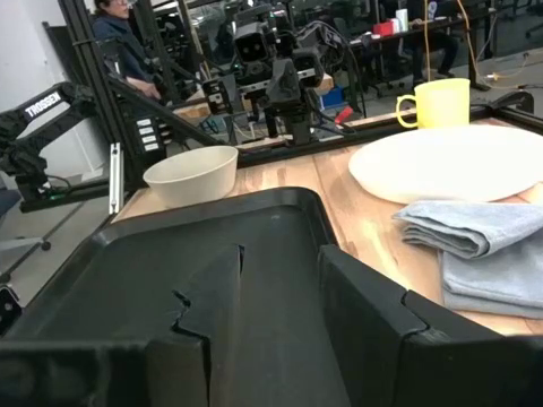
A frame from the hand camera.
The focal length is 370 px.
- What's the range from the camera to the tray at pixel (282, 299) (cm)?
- 36.0 cm
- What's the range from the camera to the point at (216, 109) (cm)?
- 59.1 cm
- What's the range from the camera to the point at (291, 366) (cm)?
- 28.6 cm
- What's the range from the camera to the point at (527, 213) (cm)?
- 35.0 cm
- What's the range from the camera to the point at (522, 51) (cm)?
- 463.6 cm
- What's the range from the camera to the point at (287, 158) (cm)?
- 75.8 cm
